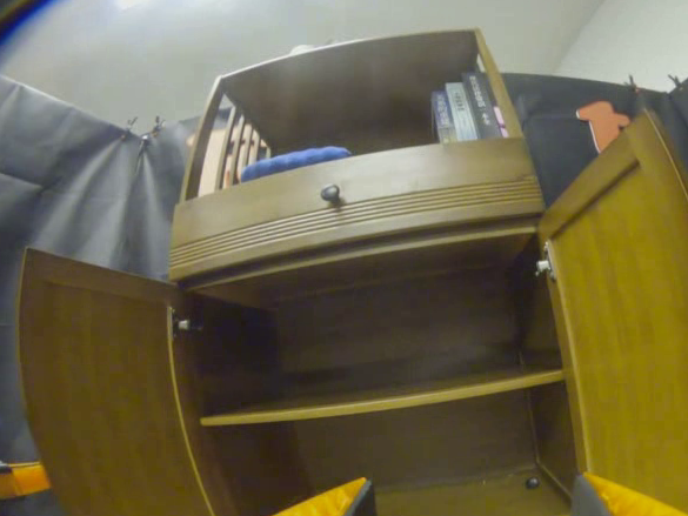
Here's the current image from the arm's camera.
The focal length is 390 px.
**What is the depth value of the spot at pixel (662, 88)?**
About 95.8 cm.

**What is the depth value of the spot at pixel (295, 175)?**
About 52.5 cm.

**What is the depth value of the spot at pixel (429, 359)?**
About 73.3 cm.

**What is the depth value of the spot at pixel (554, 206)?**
About 38.2 cm.

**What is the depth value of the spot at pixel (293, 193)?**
About 51.4 cm.

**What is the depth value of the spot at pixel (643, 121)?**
About 19.1 cm.

